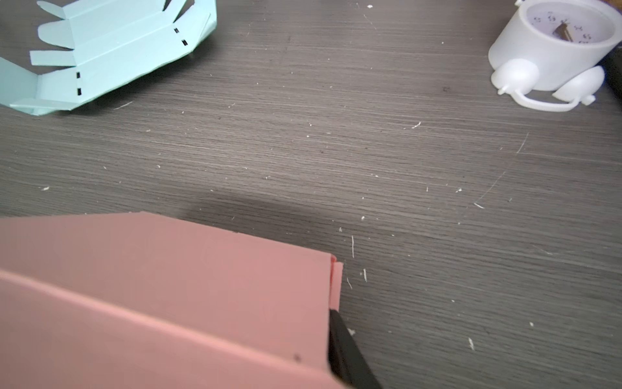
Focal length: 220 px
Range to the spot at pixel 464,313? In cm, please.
The depth is 14.7 centimeters.

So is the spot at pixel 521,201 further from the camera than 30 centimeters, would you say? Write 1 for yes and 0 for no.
0

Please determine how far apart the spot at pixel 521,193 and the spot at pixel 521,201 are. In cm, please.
Best guess: 0.7 centimeters.

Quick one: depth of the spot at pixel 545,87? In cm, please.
Roughly 21.4 centimeters from the viewpoint.

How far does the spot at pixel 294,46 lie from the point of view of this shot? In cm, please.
About 29.0 centimeters.

